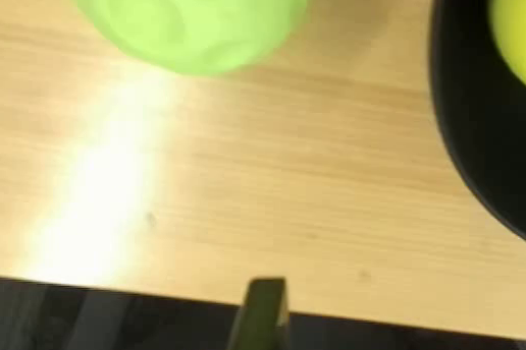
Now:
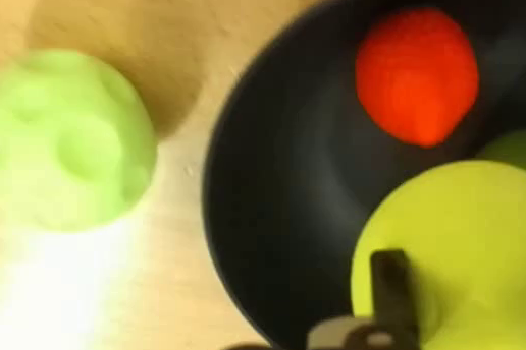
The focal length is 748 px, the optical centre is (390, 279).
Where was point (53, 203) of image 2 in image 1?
[165, 41]
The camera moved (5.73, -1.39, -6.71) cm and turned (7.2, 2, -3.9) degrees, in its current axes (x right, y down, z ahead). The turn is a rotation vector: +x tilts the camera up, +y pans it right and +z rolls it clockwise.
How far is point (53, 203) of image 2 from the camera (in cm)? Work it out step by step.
Match in image 1: (165, 41)
Lens distortion: small
With the camera's turn undone = (165, 41) rotated by (-7.2, -2, 3.9) degrees = (157, 124)
Disparity in x = 157 - 53 = 104 px
Pixels from centre = 157 - 390 = -233 px
Depth = (focal length · move right - pixels from centre · move ahead) / disparity = (748 · 5.73 - (-233) · (-6.71)) / 104 = (4286.04 - 1563.43) / 104 = 2722.61 / 104 = 26.2 cm
